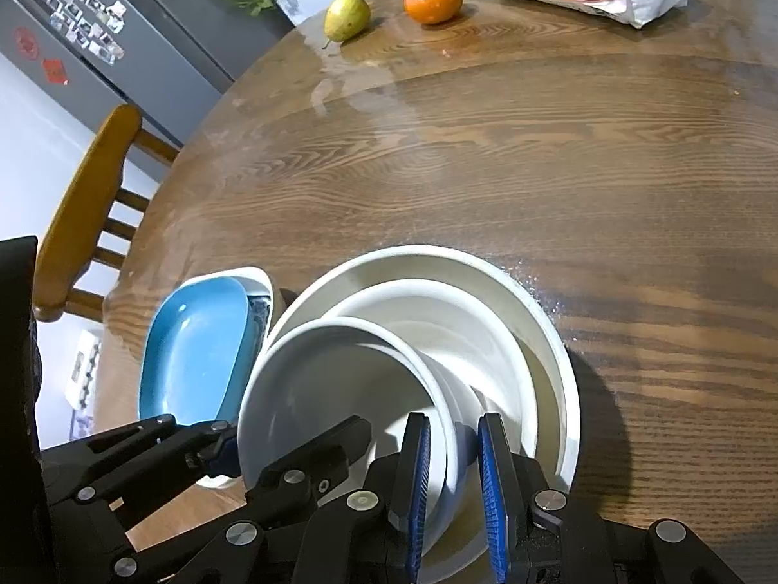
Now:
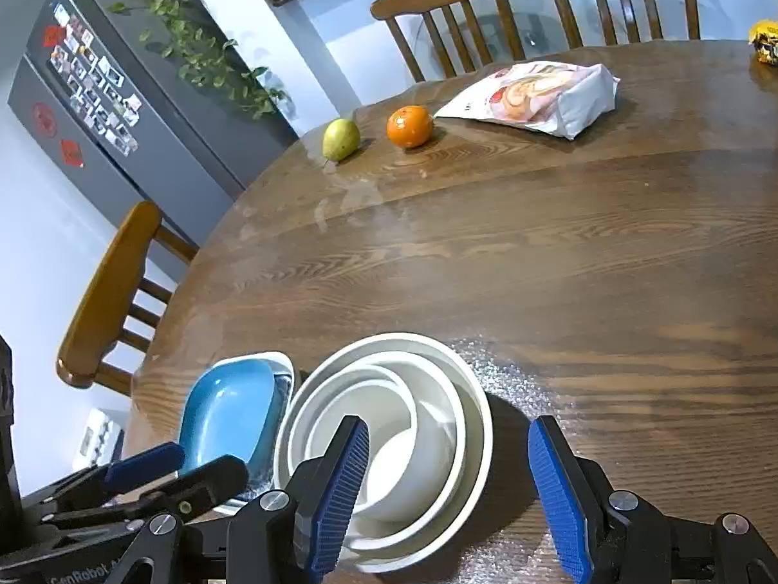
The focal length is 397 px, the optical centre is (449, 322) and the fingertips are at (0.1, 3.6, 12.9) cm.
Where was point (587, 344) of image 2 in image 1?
[677, 280]
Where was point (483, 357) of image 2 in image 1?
[537, 283]
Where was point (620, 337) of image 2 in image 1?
[720, 277]
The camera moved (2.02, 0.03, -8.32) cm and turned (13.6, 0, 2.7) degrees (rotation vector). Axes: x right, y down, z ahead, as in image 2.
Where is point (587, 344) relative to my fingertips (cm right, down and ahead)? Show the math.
In image 1: (677, 280)
Lens distortion: too large to triangulate
Estimated depth ≈ 25.6 cm
Right of the camera ≈ 9.2 cm
Down from the camera ≈ 1.5 cm
From the fingertips = (right, down, depth) − fingertips = (9.2, 1.5, 25.6) − (0.1, 3.6, 12.9) = (9.1, -2.1, 12.7) cm
Would the fingertips close on that exact spot? no
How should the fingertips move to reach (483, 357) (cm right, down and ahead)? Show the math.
In image 1: (537, 283)
Lens distortion: small
With the camera's turn undone = (537, 283) rotated by (-13.6, 0, -2.7) degrees = (538, 374)
Disparity in x = 538 − 483 = 55 px
Pixels from centre = 538 − 449 = 89 px
Depth = (focal length × move right − pixels from centre × move ahead) ÷ disparity = (397 × 2.02 − 89 × (-8.32)) ÷ 55 = (801.94 − (-740.48)) ÷ 55 = 1542.42 ÷ 55 = 28.0 cm
Right of the camera = (x − centre x) × depth ÷ focal length = (483 − 449) × 28.0 ÷ 397 = 2.4 cm
Down from the camera = (y − centre y) × depth ÷ focal length = (357 − 322) × 28.0 ÷ 397 = 2.5 cm
From the fingertips = (right, down, depth) − fingertips = (2.4, 2.5, 28.0) − (0.1, 3.6, 12.9) = (2.3, -1.1, 15.1) cm
Would the fingertips close on that exact spot? no
